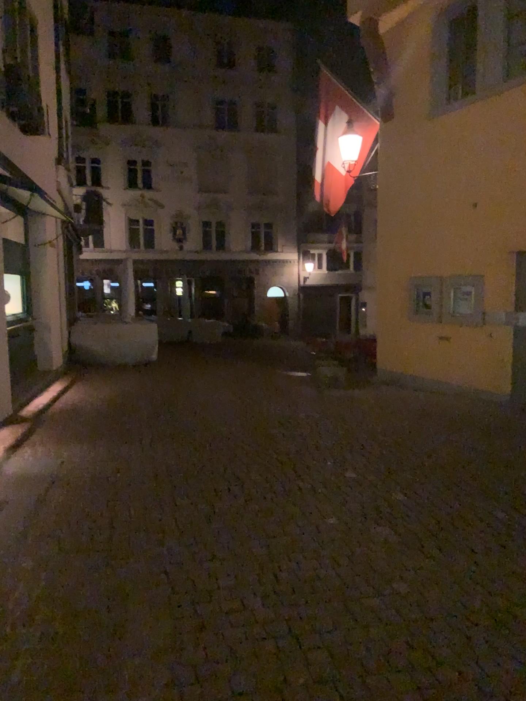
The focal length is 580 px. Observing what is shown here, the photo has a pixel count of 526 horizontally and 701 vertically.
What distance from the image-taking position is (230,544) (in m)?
3.41

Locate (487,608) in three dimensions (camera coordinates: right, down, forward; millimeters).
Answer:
(1065, 1251, 2748)

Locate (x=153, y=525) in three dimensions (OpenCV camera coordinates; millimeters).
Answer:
(-683, 1152, 3668)

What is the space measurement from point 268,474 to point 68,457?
1732 mm

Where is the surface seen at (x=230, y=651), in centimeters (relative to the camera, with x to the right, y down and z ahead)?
(-13, 128, 242)

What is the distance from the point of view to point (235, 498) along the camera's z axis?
418 centimetres

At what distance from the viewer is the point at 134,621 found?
262 centimetres

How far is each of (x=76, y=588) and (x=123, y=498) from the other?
1259 mm

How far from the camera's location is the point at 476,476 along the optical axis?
4699 millimetres

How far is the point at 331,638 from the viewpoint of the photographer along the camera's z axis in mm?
2508

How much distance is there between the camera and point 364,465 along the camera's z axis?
4.96m

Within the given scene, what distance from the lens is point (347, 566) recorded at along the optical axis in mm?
3156

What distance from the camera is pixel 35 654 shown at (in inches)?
93.1

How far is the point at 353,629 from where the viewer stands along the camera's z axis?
257 centimetres

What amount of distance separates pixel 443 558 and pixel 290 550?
858mm
